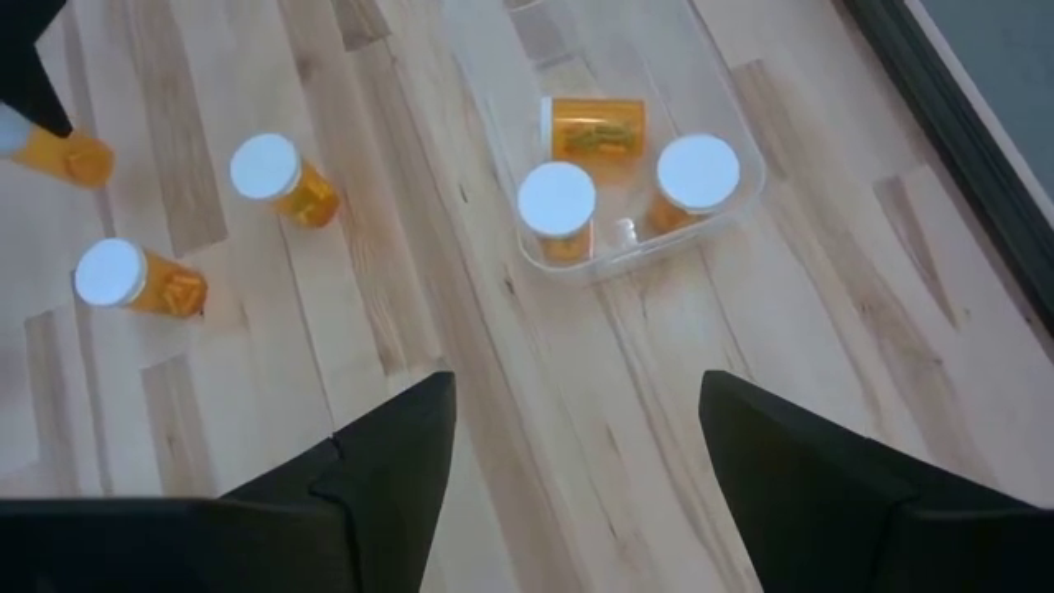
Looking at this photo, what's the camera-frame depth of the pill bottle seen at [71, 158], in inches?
15.2

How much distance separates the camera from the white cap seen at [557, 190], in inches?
12.1

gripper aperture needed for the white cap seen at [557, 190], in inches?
1.7

